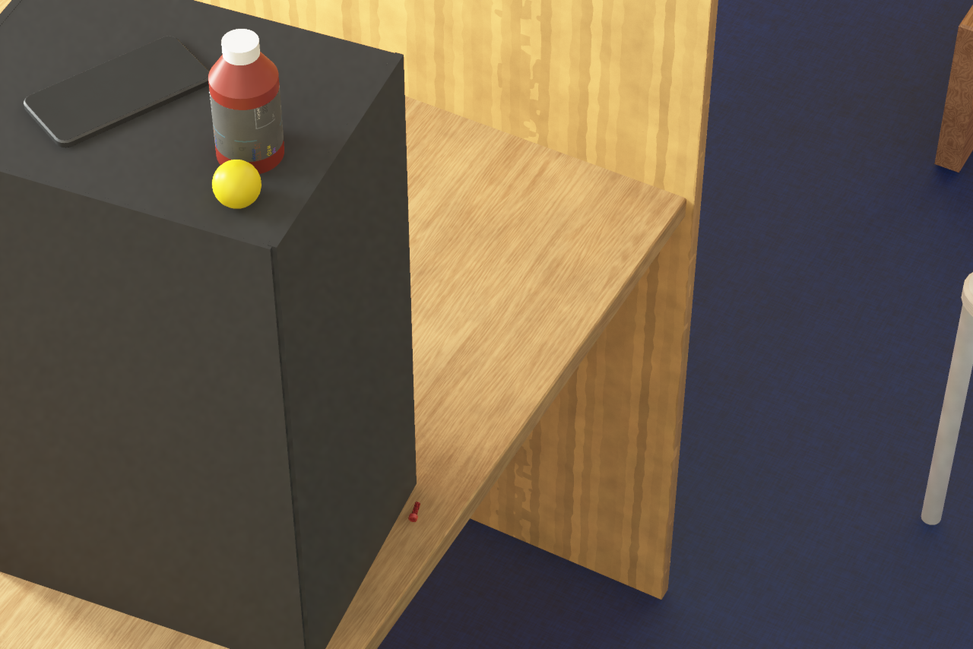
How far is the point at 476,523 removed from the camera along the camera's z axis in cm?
352.6

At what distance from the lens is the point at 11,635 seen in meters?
2.463

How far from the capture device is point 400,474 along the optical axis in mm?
2534

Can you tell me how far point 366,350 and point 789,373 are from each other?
152.0cm

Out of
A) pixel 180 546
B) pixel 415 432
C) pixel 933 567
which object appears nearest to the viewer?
pixel 180 546

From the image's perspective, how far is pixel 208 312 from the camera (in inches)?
82.76

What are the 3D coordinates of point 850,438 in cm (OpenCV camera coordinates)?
(52.6, 16.6, 363.5)

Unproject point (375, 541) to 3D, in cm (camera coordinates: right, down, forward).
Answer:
(-11.1, 21.7, 251.5)

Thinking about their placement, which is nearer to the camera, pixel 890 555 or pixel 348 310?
pixel 348 310

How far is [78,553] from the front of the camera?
2.438m

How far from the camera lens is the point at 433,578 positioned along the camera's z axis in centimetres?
345.7

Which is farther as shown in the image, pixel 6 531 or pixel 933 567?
pixel 933 567

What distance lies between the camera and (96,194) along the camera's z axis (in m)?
2.060

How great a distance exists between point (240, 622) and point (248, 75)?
2.065 ft

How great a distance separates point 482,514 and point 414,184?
0.738 meters

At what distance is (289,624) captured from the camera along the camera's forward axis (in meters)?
2.381

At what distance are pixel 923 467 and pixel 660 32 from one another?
1.090 m
